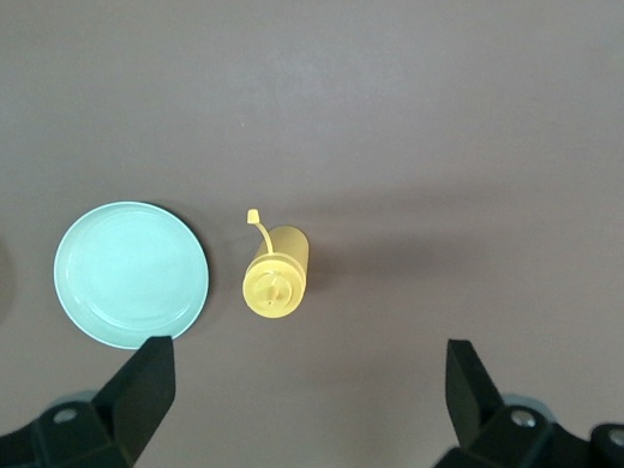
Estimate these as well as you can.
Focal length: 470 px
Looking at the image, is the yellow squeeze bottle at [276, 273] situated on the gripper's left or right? left
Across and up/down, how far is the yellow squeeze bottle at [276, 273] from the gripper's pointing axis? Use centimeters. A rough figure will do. left 5, down 6
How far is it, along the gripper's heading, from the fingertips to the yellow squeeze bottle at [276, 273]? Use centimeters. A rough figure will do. 29
